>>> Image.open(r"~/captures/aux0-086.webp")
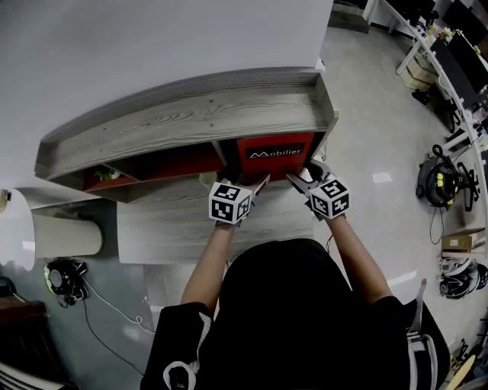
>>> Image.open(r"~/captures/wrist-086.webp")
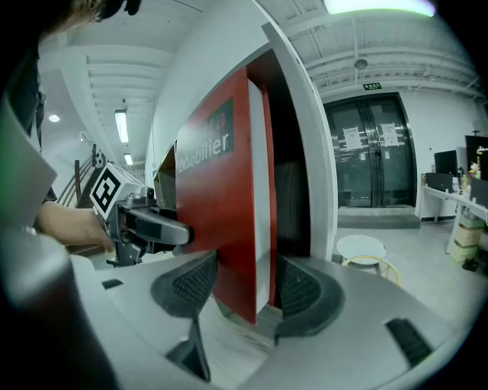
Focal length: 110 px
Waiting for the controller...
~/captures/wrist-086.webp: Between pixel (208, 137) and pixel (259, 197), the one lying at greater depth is pixel (208, 137).
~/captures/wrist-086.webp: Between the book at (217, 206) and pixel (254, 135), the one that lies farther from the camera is the book at (217, 206).
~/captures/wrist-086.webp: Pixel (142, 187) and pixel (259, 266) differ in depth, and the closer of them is pixel (259, 266).
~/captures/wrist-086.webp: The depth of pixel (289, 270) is 6 centimetres.
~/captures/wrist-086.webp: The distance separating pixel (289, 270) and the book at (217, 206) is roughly 7 centimetres.
